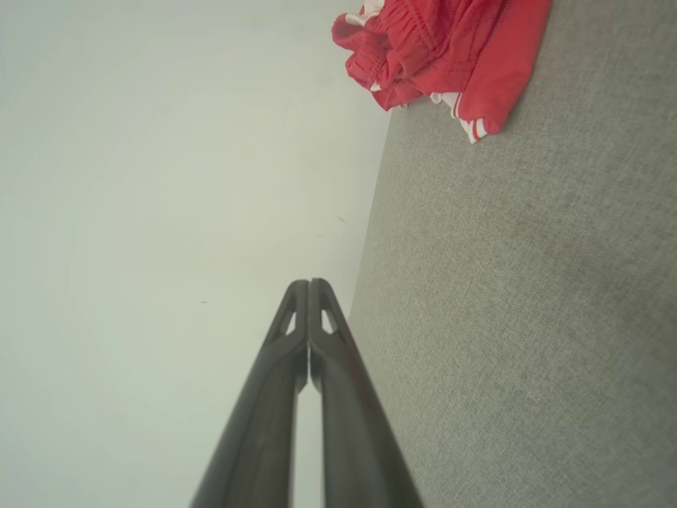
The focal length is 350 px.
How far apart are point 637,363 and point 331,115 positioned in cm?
49.4

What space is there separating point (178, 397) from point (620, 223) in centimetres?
81.9

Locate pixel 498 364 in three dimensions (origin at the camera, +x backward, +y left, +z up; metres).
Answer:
(-0.193, -0.091, -0.062)

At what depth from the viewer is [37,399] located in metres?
0.624

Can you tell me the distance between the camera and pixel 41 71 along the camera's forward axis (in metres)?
0.466

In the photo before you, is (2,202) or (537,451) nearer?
(537,451)

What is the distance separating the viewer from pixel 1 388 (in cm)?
59.9

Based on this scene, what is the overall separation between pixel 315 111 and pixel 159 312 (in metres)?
0.460

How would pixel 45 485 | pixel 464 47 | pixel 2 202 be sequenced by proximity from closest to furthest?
pixel 464 47 → pixel 2 202 → pixel 45 485

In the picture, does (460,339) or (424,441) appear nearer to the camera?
(460,339)

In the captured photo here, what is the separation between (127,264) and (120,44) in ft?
1.109

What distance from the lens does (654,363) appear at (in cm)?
12.1

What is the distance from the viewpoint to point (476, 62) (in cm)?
20.9

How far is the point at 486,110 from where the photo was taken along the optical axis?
20.2 centimetres

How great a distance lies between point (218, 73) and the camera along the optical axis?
49.6 cm

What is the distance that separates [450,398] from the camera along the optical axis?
234 mm

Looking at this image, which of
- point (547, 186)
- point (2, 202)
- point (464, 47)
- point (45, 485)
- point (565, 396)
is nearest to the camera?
point (565, 396)

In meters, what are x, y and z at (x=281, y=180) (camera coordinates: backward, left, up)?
(-0.566, 0.093, 0.119)

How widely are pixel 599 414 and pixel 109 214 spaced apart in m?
0.655

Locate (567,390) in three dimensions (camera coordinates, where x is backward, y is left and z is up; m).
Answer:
(-0.152, -0.103, -0.061)

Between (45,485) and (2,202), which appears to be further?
(45,485)

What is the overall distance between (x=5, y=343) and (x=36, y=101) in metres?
0.434

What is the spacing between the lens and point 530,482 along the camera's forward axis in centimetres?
16.3
